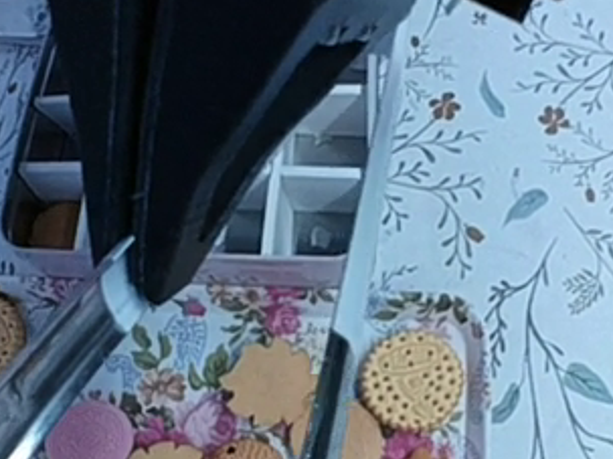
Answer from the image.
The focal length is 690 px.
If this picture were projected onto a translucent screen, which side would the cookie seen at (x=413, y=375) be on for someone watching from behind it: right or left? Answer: Left.
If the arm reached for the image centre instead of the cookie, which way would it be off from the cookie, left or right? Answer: Left.
